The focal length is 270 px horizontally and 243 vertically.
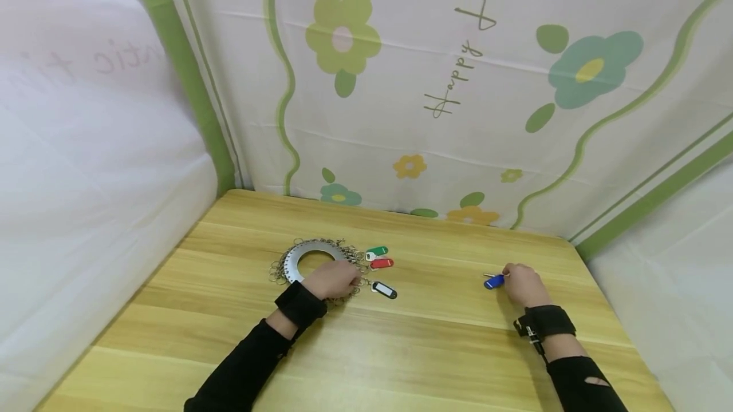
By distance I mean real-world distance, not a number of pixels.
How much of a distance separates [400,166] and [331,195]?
221 mm

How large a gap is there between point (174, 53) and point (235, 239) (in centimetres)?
41.4

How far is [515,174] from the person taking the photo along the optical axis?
62.2 centimetres

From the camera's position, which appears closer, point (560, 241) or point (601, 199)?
point (601, 199)

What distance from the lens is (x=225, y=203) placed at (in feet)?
2.361

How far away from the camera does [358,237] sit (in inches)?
26.39

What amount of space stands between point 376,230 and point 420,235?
4.63 inches

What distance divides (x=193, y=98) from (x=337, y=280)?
0.472 m

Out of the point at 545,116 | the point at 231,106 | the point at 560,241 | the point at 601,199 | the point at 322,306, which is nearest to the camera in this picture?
the point at 322,306

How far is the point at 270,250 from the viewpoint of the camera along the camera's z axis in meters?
0.616

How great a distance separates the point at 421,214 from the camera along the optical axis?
75.6cm

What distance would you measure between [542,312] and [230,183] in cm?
78.9

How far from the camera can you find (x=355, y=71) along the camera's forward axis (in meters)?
0.477

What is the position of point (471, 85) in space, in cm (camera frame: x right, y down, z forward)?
(19.0, -24.4, 48.3)

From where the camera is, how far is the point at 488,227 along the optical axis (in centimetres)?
76.8

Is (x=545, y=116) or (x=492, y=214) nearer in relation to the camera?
(x=545, y=116)

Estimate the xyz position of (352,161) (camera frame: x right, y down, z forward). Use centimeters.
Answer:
(-3.6, -12.1, 64.5)

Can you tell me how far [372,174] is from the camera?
0.672 m

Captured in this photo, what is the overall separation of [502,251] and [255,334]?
0.619m

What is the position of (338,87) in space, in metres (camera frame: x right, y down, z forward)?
(-0.054, -0.250, 0.502)

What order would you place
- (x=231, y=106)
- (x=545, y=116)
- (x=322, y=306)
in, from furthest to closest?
(x=231, y=106) > (x=545, y=116) > (x=322, y=306)

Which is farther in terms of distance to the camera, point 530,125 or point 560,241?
point 560,241

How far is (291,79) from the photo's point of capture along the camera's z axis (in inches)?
20.17
